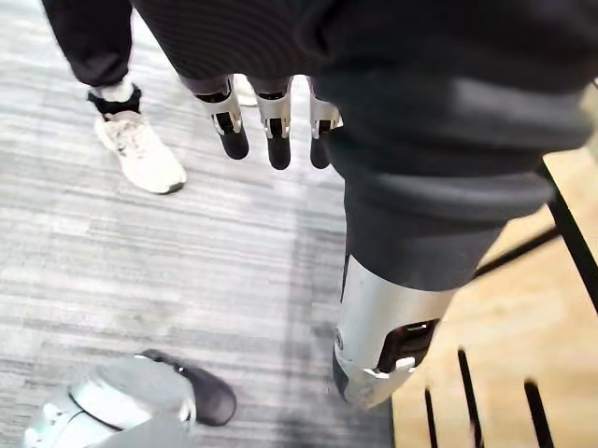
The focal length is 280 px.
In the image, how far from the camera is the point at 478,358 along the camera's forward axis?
321 millimetres

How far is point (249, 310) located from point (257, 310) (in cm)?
1.5

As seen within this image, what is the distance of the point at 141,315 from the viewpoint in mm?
533

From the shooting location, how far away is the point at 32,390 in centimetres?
44.5

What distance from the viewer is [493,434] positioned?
0.284m

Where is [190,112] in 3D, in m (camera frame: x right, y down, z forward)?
(-0.341, -0.350, 0.824)

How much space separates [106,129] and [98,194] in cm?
14.5

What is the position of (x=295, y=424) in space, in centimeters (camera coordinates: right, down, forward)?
(-2.1, 34.2, 50.7)

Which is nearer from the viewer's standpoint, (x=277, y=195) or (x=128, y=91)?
(x=128, y=91)

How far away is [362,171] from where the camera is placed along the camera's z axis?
66mm

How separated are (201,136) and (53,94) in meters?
0.372

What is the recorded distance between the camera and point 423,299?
8.0cm

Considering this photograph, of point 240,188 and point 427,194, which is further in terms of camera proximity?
point 240,188

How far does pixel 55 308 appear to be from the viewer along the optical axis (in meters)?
0.508

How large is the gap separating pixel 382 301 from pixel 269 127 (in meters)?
0.125

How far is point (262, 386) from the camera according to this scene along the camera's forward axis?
0.523 m
